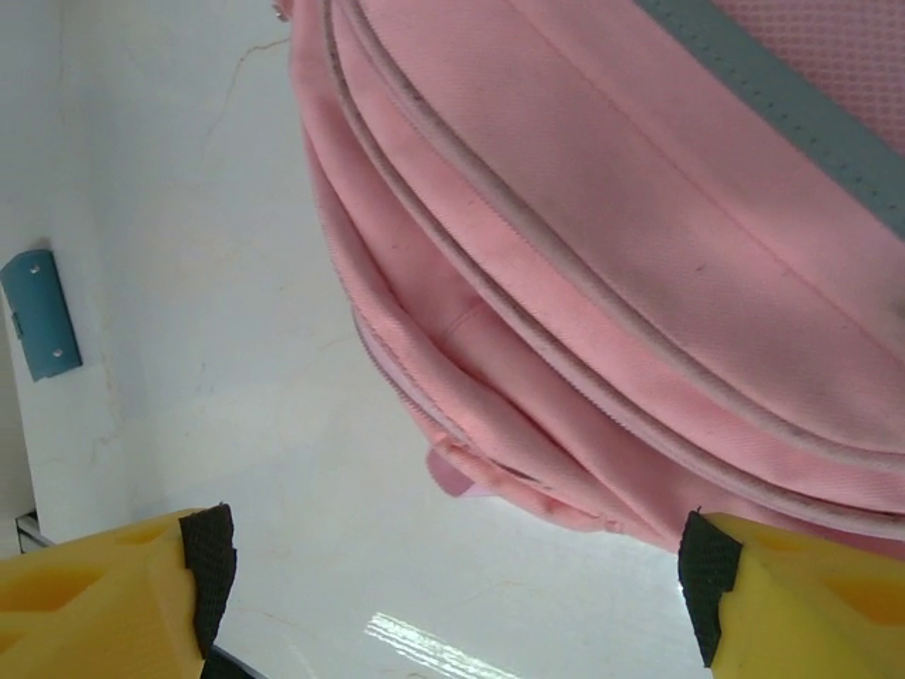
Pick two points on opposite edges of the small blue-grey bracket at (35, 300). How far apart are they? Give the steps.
Real size ≈ 10.9 cm
Edges: (22, 253), (57, 375)
Apparent size = √((57 − 22)² + (375 − 253)²) = 127 px
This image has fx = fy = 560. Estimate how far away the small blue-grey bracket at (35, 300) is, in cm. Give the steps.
Depth = focal length × real size / apparent size = 560 × 10.9 / 127 = 48.1 cm
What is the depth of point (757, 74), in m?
0.128
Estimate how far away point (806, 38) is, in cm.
12.5
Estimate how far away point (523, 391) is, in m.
0.162
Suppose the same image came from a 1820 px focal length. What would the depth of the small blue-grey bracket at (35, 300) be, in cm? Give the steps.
Depth = focal length × real size / apparent size = 1820 × 10.9 / 127 = 156.2 cm
